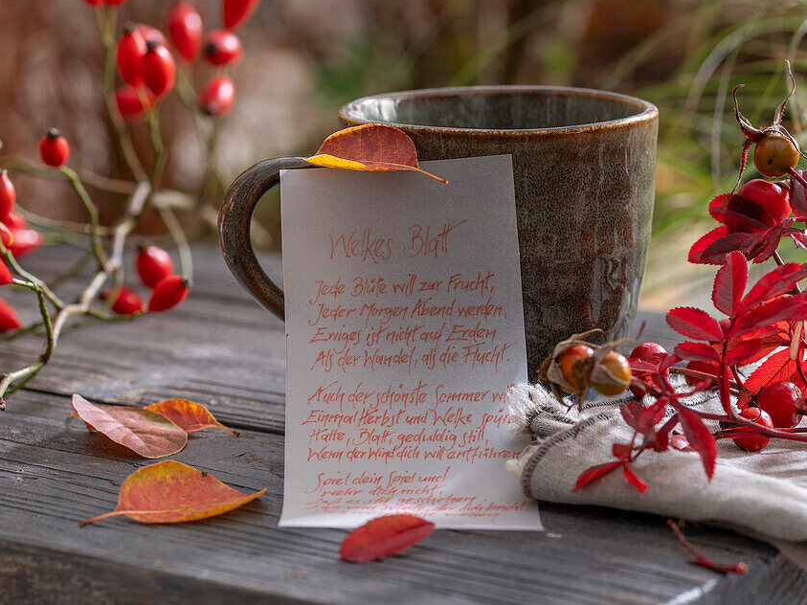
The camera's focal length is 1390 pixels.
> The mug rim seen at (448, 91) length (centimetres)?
9.2 cm
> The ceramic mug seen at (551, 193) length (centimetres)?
11.5 cm
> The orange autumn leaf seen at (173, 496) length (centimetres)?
4.8 cm
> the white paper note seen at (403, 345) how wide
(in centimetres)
6.5 cm
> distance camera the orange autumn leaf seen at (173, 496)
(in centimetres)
35.5 cm
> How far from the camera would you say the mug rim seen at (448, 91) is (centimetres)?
43.3 cm
